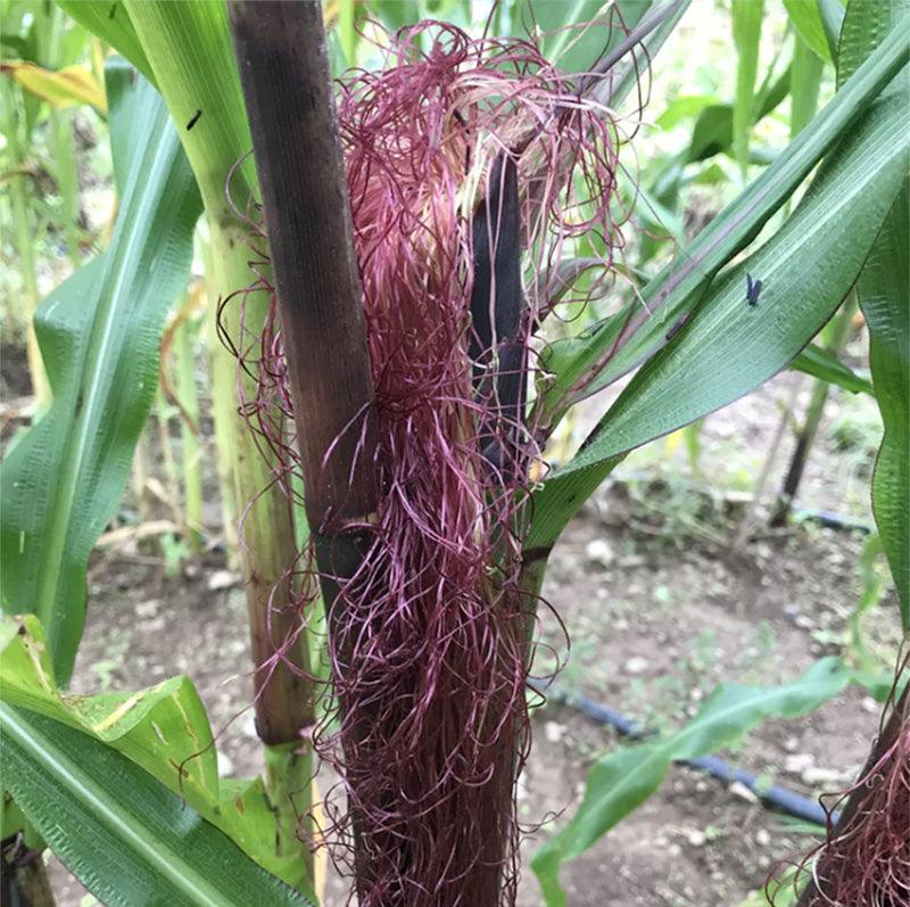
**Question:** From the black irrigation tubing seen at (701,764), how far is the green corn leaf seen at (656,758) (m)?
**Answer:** About 0.240 metres, straight-line.

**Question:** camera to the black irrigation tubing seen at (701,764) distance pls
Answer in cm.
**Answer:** Approximately 93.3 centimetres.

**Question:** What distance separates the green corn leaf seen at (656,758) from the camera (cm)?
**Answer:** Close to 71.3 centimetres.

